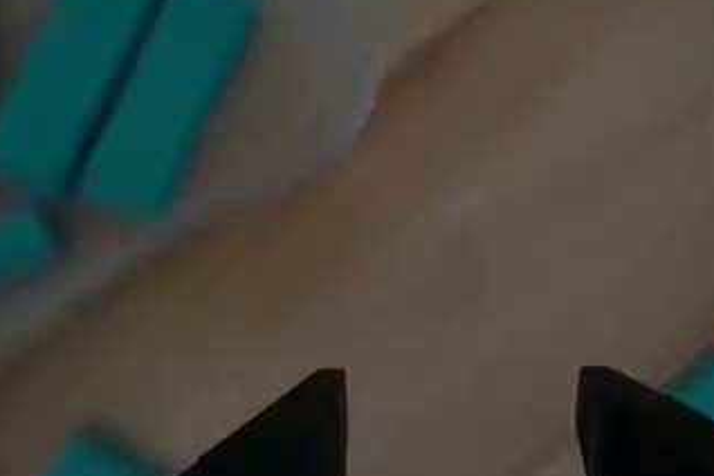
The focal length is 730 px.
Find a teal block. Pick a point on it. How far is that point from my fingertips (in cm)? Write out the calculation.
Where the fingertips would meet: pixel (460, 400), depth ≈ 11.0 cm
Teal block: pixel (191, 52), depth ≈ 21.1 cm
Ahead = object depth - fingertip depth = 21.1 - 11.0 = 10.1 cm
Right of the fingertips ≈ -6.9 cm
Down from the fingertips ≈ -8.3 cm
Distance = √(ahead² + right² + down²) = √(10.1² + (-6.9)² + (-8.3)²) = 14.8 cm
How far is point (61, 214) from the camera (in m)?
0.228
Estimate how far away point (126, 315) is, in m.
0.233
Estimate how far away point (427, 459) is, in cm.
25.1
